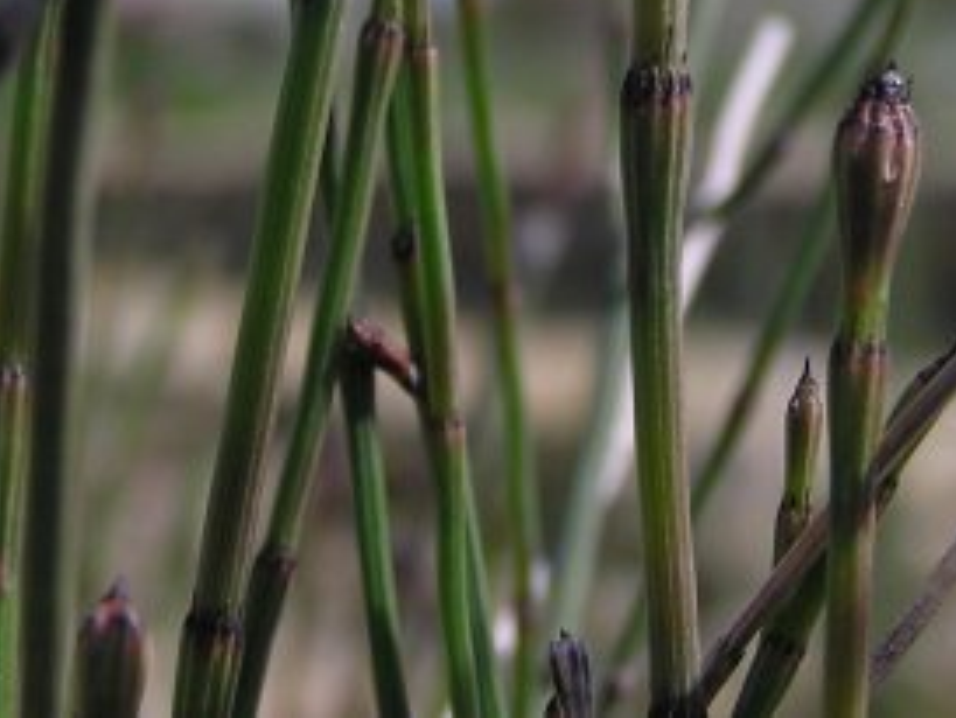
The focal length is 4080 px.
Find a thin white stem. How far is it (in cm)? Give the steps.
Pixel: (705, 201)
Edges: (607, 502), (779, 19)
Span in the image = sqrt((779 - 607)**2 + (502 - 19)**2) = 513 px
Actual span ~ 4.1 cm
Distance = focal length * actual span / span in the image = 4080 * 4.1 / 513 = 32.6 cm
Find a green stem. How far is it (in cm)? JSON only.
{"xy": [499, 264], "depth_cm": 26.9}
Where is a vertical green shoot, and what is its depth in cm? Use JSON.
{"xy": [653, 92], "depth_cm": 18.8}
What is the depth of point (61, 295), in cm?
15.8
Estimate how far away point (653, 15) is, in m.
0.19
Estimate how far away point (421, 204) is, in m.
0.21
